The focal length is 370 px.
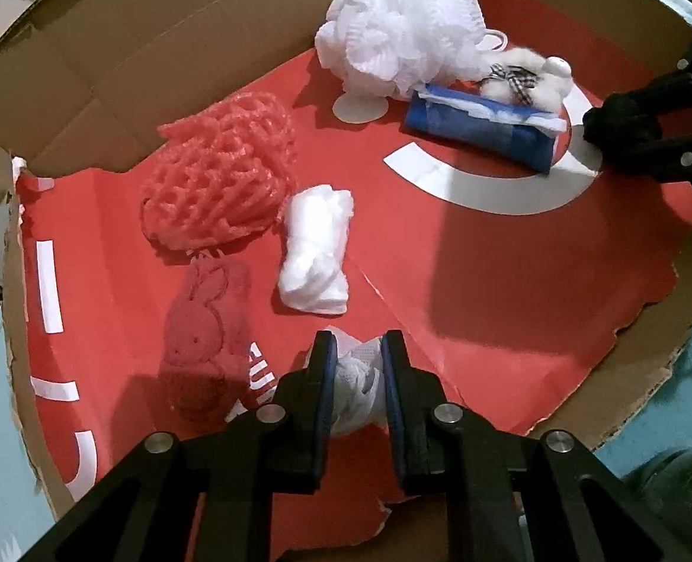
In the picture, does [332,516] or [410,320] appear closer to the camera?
[332,516]

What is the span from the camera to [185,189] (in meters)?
0.134

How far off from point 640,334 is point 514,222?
7.3 cm

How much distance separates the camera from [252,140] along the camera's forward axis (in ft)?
0.415

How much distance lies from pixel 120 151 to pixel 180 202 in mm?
115

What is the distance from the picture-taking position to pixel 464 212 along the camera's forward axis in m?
0.153

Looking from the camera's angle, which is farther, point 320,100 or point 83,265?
point 320,100

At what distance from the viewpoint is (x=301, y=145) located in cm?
18.4

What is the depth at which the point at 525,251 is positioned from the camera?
0.141 m

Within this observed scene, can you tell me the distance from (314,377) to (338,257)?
2.39 inches

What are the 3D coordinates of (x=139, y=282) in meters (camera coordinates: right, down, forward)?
(-0.108, 0.003, 0.171)

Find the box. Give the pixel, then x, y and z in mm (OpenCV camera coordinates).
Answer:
[240, 8], at (-65, -161, 167)

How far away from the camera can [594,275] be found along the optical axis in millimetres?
129

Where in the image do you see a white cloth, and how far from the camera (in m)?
(353, 387), 0.110 m

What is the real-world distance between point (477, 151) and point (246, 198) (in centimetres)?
11.1

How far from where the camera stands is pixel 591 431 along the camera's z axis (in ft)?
0.277

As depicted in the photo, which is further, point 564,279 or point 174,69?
point 174,69

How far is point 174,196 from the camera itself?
0.138 meters

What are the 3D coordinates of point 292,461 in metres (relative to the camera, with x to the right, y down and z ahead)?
(-0.011, 0.037, 0.067)
